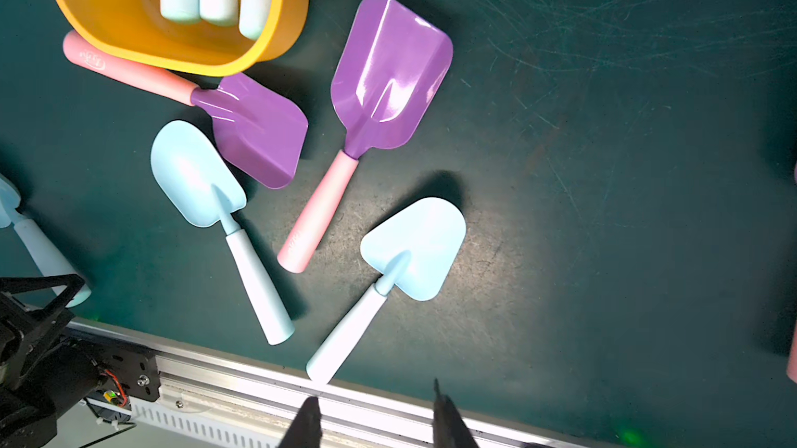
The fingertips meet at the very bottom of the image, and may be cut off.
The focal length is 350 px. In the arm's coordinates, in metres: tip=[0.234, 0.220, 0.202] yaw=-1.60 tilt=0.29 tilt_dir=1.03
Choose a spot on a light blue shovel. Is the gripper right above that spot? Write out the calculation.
Light blue shovel: at (412, 246)
Where the gripper would land: (431, 220)
Offset right in the picture ≈ -0.014 m
Offset up in the picture ≈ -0.023 m
Picture right, in the arm's axes = (cos(yaw), sin(yaw)) = (cos(-1.60), sin(-1.60)) = (-0.029, -1.000)
Picture up, in the arm's axes = (-sin(yaw), cos(yaw)) = (1.000, -0.029)
Move = offset right × picture right + offset up × picture up = -0.014 × (-0.029, -1.000) + (-0.023) × (1.000, -0.029) = (-0.023, 0.015) m
Goal = tip + move = (0.234, 0.220) + (-0.023, 0.015) = (0.211, 0.235) m
Distance to move = √((-0.023)² + 0.015²) = 0.027 m
Lined up (within 0.02 m)? 0.027 ≥ 0.02, so no
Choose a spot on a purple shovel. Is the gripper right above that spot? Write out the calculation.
Purple shovel: at (260, 125)
Where the gripper would land: (431, 220)
Offset right in the picture ≈ -0.135 m
Offset up in the picture ≈ 0.060 m
Picture right, in the arm's axes = (cos(yaw), sin(yaw)) = (cos(-1.60), sin(-1.60)) = (-0.029, -1.000)
Picture up, in the arm's axes = (-sin(yaw), cos(yaw)) = (1.000, -0.029)
Move = offset right × picture right + offset up × picture up = -0.135 × (-0.029, -1.000) + 0.060 × (1.000, -0.029) = (0.064, 0.133) m
Goal = tip + move = (0.234, 0.220) + (0.064, 0.133) = (0.298, 0.353) m
Distance to move = √(0.064² + 0.133²) = 0.148 m
Lined up (within 0.02 m)? 0.148 ≥ 0.02, so no
